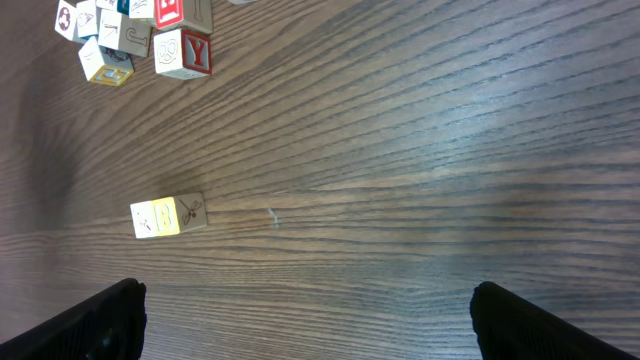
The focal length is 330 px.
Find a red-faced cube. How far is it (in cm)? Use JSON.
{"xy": [181, 45], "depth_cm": 23.8}
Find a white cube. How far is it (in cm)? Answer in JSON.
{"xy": [107, 66], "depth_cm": 28.9}
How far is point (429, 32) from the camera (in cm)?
18.7
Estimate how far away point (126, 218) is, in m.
0.337
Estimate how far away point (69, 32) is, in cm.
30.4
